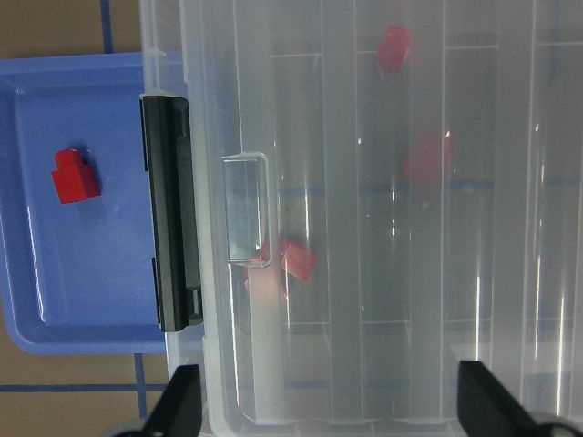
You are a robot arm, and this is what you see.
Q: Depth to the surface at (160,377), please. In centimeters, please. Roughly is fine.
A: 51 cm, roughly.
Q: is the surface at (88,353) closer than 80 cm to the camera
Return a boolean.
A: true
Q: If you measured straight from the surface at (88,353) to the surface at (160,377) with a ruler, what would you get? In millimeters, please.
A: Close to 89 mm.
